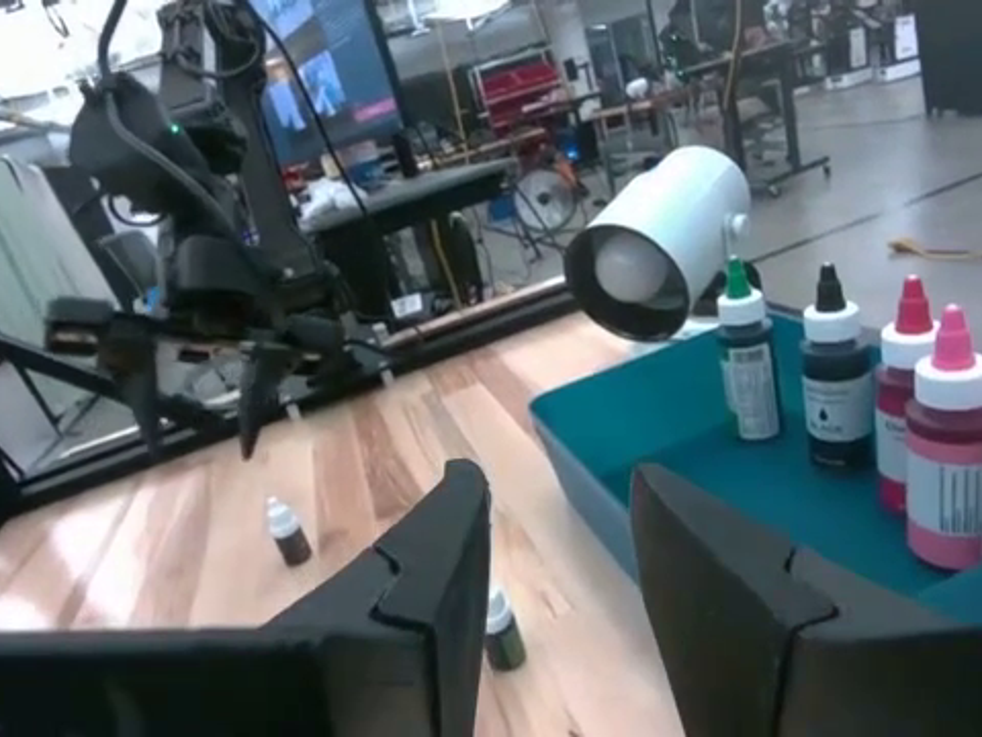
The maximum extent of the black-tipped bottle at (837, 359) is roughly 117 mm.
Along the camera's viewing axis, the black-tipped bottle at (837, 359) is 359 mm out.
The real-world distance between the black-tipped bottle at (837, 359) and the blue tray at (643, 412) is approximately 133 mm.
